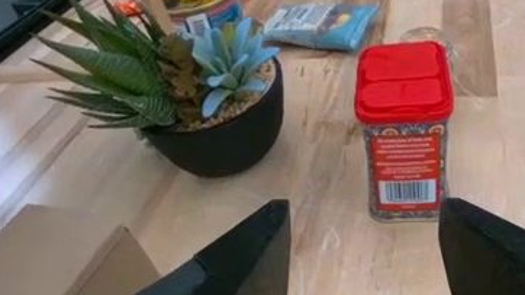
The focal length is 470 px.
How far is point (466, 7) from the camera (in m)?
0.462
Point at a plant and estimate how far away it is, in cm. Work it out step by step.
Location: (228, 53)
Opposite edges: (214, 29), (244, 90)
Size in the image = √((244 − 214)² + (90 − 29)²) = 68 px
Physical size ≈ 3.9 cm
Depth = focal length × physical size / size in the image = 470 × 3.9 / 68 = 27.0 cm
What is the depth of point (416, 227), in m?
0.273
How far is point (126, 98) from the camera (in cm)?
27.3
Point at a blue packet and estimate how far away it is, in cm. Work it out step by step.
Location: (318, 25)
Opposite edges: (266, 23), (367, 28)
Size in the image = √((367 − 266)² + (28 − 23)²) = 101 px
Physical size ≈ 10.2 cm
Depth = focal length × physical size / size in the image = 470 × 10.2 / 101 = 47.5 cm
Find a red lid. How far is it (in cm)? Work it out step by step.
Location: (402, 73)
Opposite edges: (357, 86), (449, 80)
Size in the image = √((449 − 357)² + (86 − 80)²) = 92 px
Physical size ≈ 4.7 cm
Depth = focal length × physical size / size in the image = 470 × 4.7 / 92 = 24.0 cm
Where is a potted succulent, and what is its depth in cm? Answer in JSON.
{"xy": [183, 87], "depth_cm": 26.9}
